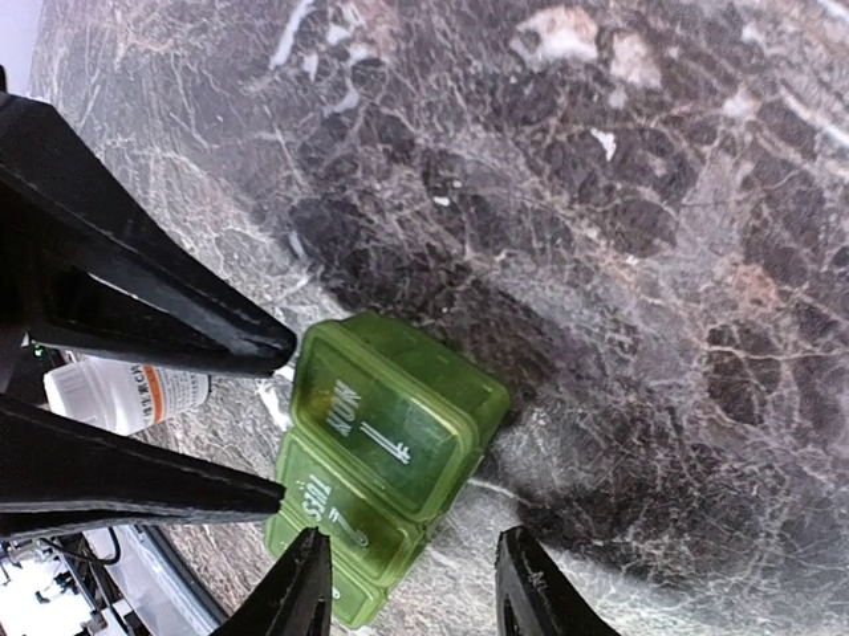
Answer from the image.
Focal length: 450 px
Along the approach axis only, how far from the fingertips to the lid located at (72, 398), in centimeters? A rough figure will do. 3 cm
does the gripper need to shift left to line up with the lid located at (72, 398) yes
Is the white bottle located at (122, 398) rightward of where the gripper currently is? no
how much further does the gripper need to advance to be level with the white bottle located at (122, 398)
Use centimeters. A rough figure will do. 4 cm
